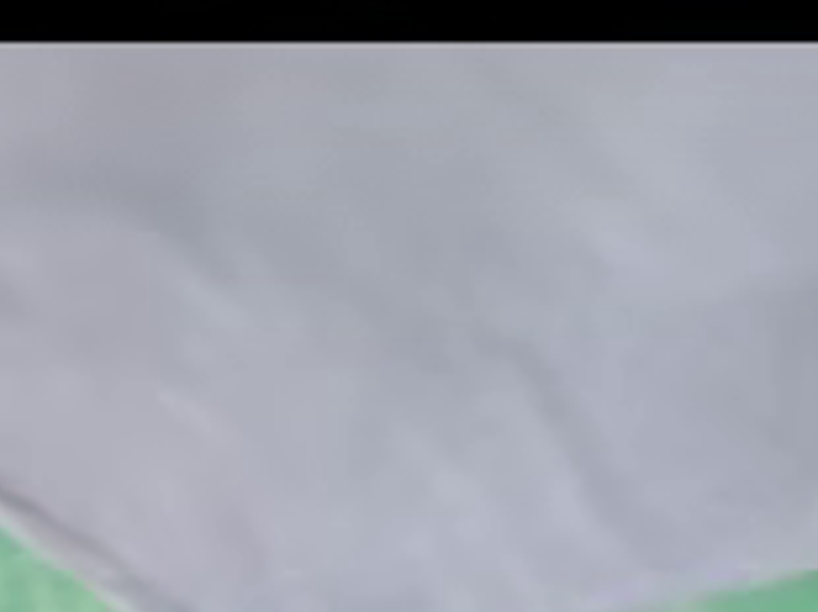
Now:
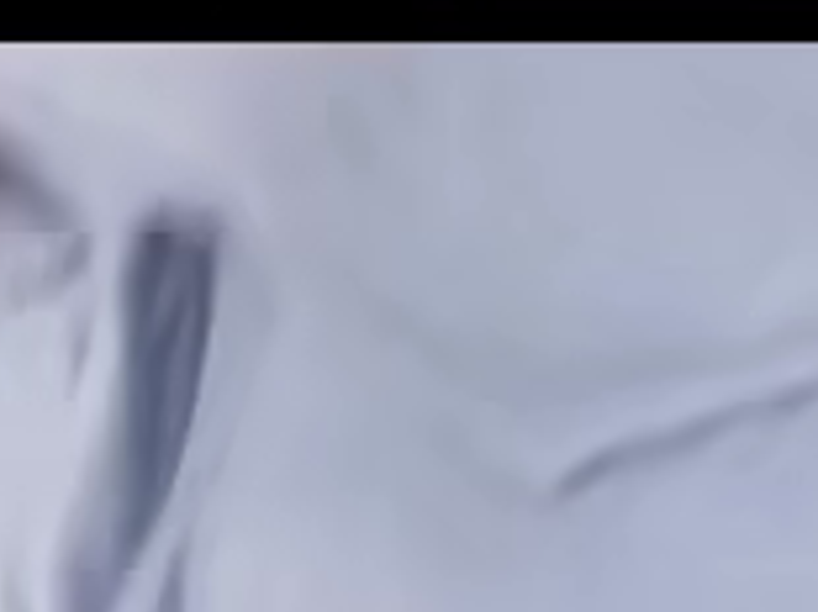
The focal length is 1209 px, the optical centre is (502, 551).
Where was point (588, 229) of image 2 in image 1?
out of view
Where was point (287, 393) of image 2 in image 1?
out of view
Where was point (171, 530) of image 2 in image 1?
out of view
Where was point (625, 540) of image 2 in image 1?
out of view
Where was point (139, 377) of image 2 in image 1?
out of view
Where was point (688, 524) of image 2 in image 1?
out of view
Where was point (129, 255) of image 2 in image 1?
out of view
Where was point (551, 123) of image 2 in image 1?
out of view
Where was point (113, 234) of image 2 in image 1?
out of view
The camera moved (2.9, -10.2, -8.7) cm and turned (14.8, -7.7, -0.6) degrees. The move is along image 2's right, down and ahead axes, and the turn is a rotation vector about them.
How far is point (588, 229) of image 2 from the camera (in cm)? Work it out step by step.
Same point in image 1: out of view, so can't triangulate
Depth by eye: about 39.9 cm
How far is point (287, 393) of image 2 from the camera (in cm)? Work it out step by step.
Same point in image 1: out of view, so can't triangulate
Depth by eye: about 46.4 cm
